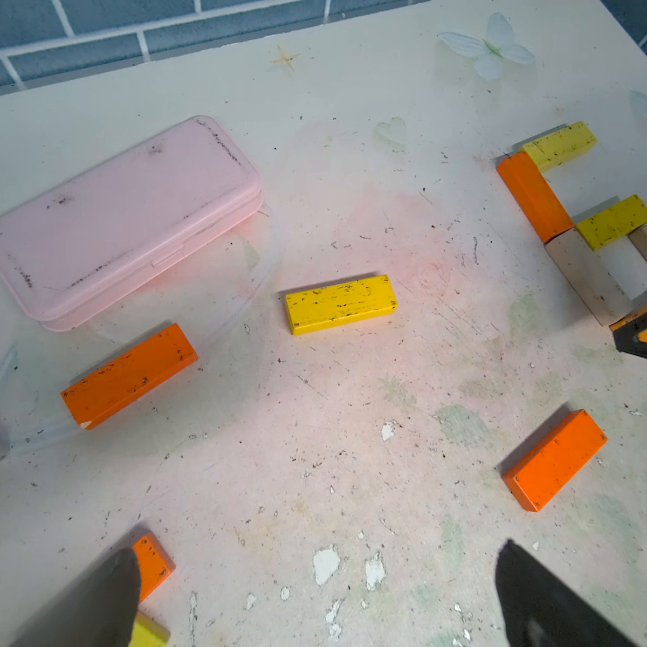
[request] Is the pink case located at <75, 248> left or right of the robot hand?
[reply] left
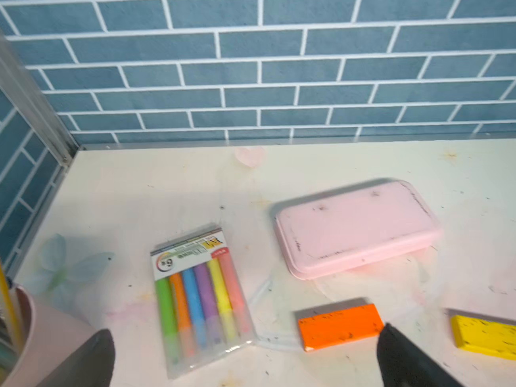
[request] Is the chalk pack located at <207, 324> left or right of the robot hand?
[reply] left
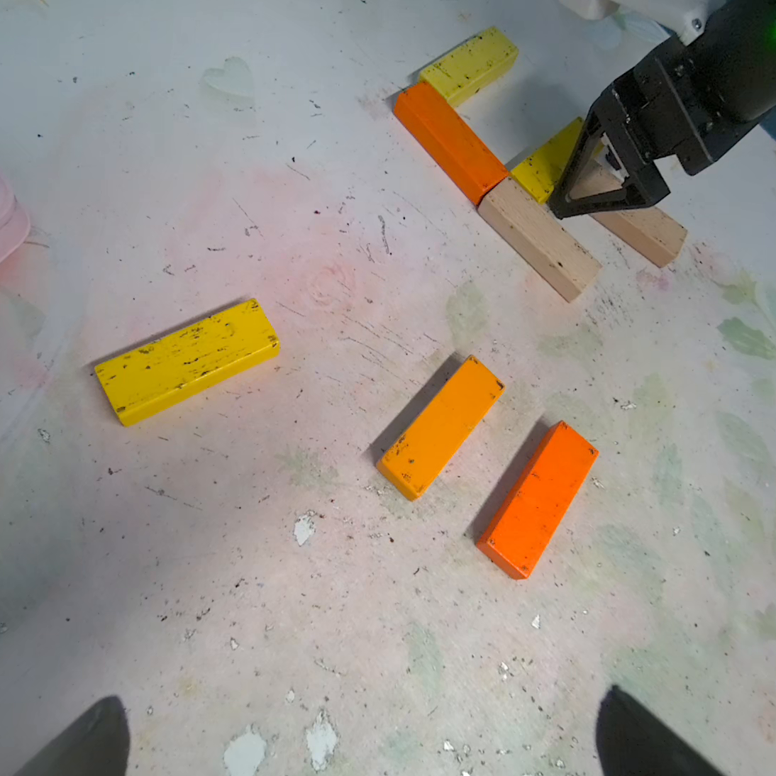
[request] Is the orange bar located at <427, 115> left or right of the robot hand?
[reply] right
